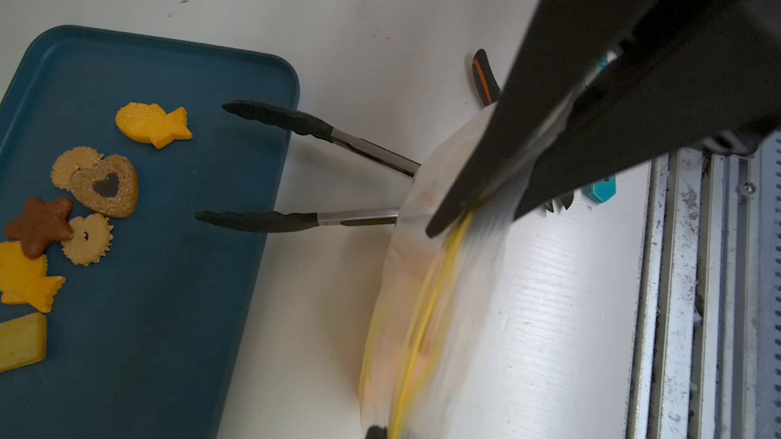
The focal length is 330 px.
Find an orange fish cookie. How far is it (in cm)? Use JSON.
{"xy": [145, 121], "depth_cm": 29.0}
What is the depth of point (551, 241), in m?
0.29
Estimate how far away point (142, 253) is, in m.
0.28
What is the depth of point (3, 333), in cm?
25.7
